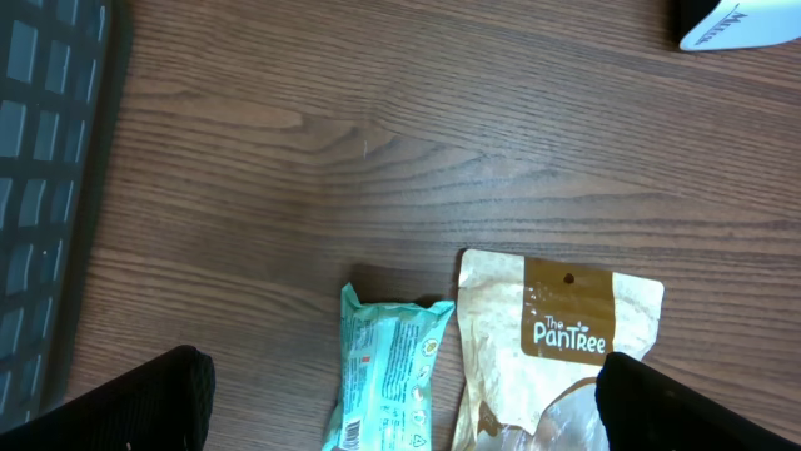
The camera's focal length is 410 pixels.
The green packet @ (391, 332) lies ahead of the gripper tips, along the gripper axis, by 139 mm.
The PanTree pouch @ (548, 313) lies ahead of the gripper tips, along the gripper axis, by 151 mm.
To center on the PanTree pouch @ (548, 313), the arm must translate right.
The lateral offset of the green packet @ (391, 332) from the gripper fingertips is 7 mm to the left.
